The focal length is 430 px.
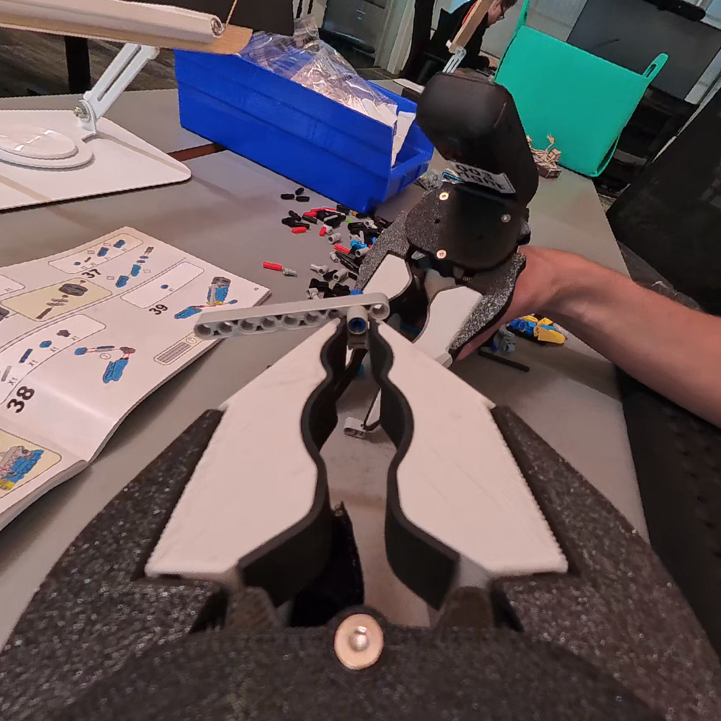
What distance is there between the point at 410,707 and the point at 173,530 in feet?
0.142

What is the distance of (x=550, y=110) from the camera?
3.953 feet

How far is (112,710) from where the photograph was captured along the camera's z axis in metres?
0.045

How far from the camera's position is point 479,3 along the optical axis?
50.13 inches

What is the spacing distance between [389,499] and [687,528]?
11.08 inches

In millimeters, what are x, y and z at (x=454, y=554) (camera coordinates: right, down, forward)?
(14, 30, 65)

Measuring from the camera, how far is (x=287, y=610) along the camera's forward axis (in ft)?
0.574

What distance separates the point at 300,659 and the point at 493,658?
23mm

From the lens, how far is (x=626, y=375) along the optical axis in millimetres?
403

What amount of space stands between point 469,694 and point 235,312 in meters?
0.134

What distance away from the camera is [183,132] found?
0.532 metres

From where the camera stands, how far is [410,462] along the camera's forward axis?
0.081 m

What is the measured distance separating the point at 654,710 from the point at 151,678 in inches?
2.27

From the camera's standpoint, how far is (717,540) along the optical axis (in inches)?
10.07

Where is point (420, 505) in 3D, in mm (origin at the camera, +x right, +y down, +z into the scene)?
(10, 25, 73)

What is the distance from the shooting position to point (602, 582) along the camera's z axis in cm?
6.1

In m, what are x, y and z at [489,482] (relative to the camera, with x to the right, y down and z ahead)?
(0.023, 0.022, 0.077)
